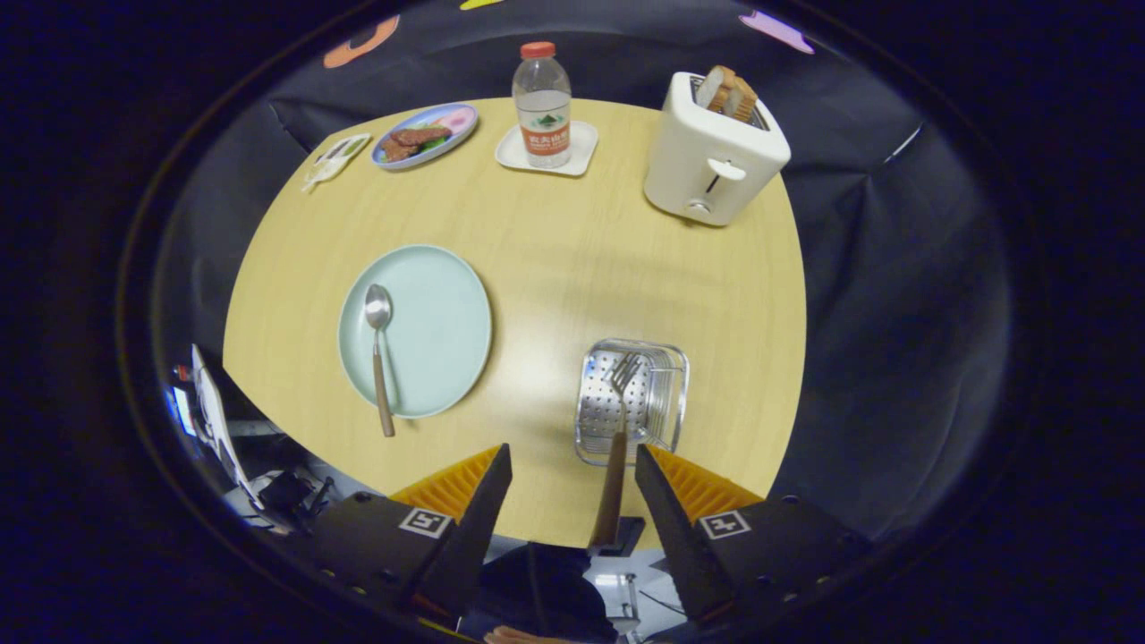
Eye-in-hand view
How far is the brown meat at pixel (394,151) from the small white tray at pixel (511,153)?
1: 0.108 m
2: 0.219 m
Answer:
2
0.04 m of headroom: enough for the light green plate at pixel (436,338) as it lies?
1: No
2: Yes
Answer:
2
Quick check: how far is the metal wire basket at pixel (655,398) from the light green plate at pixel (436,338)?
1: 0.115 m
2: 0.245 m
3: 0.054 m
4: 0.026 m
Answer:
2
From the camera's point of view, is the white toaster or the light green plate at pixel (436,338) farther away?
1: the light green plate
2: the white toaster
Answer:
1
